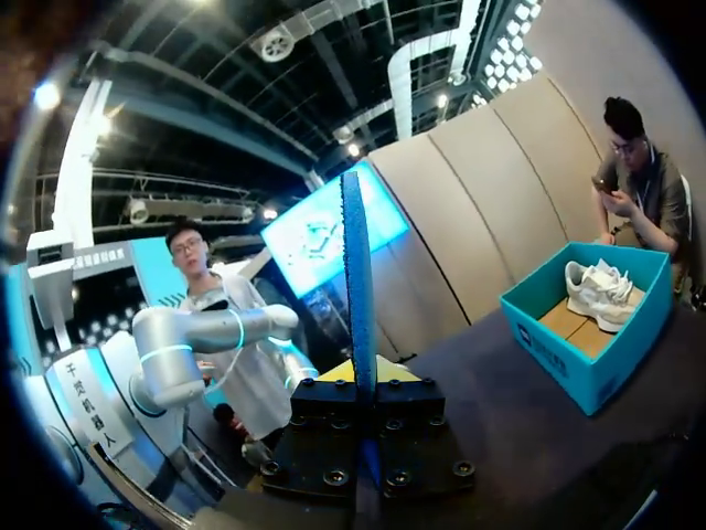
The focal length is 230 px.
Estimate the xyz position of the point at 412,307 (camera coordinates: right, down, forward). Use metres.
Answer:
(0.376, 0.314, 1.994)

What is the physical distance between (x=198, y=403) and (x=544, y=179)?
13.098ft

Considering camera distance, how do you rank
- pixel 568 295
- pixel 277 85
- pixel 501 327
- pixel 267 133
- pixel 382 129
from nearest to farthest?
pixel 568 295
pixel 501 327
pixel 277 85
pixel 267 133
pixel 382 129

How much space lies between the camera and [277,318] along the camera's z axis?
2.028 feet

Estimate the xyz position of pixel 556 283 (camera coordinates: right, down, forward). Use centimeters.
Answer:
(53.5, 3.3, 50.4)

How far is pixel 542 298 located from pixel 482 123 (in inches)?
80.12

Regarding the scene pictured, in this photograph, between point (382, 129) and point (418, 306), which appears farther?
point (382, 129)

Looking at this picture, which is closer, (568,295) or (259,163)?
(568,295)

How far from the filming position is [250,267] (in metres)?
2.406

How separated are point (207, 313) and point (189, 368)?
0.167 meters

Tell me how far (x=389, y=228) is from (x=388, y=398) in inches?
66.57

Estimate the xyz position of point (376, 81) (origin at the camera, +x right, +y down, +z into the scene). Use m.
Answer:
(0.181, -4.461, 4.102)

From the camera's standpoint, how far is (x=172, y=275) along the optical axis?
6.351 ft

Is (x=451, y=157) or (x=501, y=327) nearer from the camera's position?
(x=501, y=327)

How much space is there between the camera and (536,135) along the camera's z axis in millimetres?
1544

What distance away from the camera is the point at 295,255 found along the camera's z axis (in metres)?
1.780

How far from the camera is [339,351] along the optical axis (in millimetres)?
2189

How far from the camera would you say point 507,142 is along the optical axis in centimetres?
171.1

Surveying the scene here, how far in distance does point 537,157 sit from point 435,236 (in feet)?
4.644

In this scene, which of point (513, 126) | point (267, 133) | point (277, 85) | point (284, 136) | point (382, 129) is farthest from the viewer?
point (382, 129)

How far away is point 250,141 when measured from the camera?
13.247ft

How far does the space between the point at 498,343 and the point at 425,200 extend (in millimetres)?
1478

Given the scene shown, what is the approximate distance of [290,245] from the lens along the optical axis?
5.805 feet
